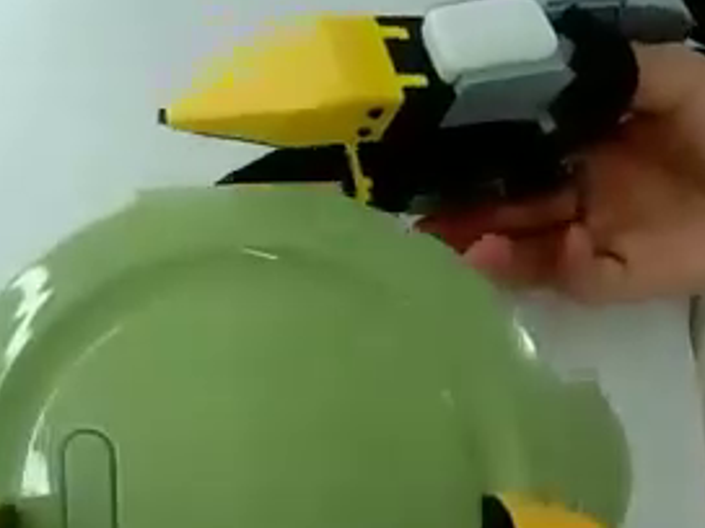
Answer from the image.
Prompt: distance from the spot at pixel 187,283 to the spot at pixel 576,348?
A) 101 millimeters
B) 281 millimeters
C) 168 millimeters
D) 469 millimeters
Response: C)

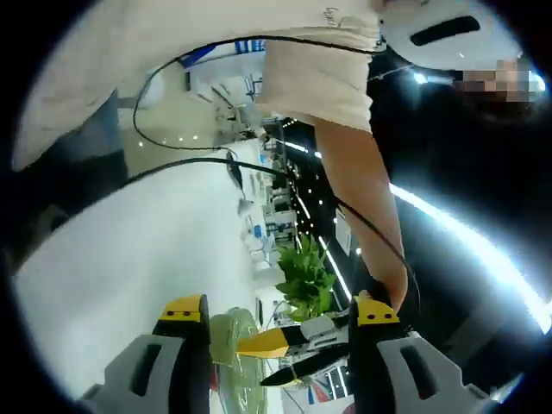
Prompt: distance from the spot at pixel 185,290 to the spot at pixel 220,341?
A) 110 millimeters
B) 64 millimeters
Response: A)

